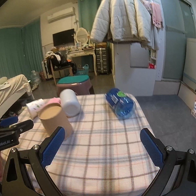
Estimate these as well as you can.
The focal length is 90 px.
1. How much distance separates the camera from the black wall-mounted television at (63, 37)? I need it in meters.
2.197
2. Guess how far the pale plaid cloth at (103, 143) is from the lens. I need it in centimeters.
22.1
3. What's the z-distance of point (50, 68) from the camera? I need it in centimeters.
168.0
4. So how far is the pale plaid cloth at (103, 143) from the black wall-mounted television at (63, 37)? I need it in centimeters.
295.5
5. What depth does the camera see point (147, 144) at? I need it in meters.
0.080
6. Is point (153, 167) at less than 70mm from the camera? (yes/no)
no
